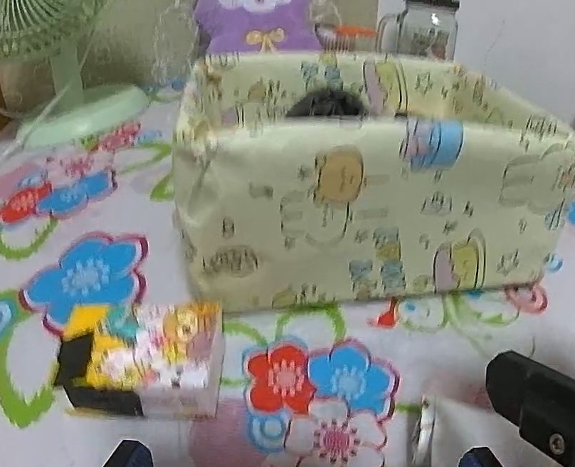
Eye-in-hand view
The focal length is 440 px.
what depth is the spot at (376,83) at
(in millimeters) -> About 300 millimeters.
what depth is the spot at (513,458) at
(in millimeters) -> About 131 millimeters.
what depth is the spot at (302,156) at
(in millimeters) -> About 161 millimeters.
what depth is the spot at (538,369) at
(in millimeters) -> About 94 millimeters.
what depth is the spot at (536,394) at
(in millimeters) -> About 91 millimeters.
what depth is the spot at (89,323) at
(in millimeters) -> About 182 millimeters.
